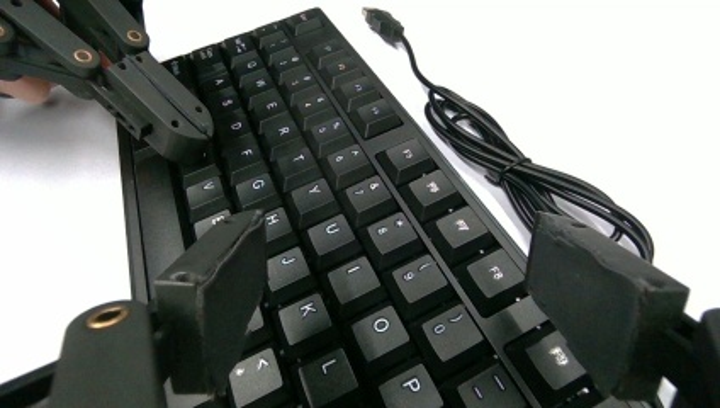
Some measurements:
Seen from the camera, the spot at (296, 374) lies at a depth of 11cm.
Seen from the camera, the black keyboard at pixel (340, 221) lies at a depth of 13cm.
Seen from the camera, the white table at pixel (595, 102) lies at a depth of 19cm.
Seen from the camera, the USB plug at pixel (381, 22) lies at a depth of 23cm.
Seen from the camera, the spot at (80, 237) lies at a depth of 16cm.
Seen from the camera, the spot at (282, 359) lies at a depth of 11cm.
